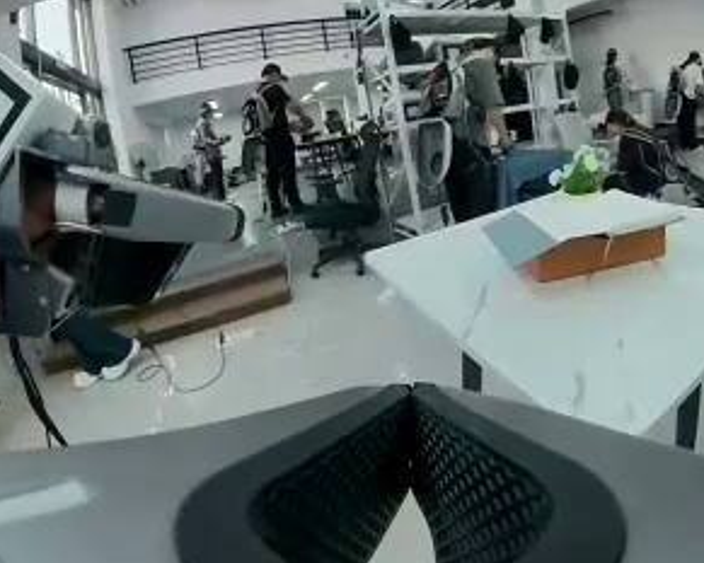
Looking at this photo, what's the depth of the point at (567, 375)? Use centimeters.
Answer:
Its depth is about 36.2 cm.
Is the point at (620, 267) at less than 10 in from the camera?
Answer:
no
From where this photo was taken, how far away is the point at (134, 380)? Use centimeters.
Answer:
Close to 202.5 cm.
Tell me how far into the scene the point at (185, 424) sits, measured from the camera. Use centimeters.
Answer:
163.6 cm, roughly.
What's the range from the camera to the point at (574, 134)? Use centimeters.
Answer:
The depth is 275.4 cm.
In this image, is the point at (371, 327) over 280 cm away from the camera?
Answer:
no
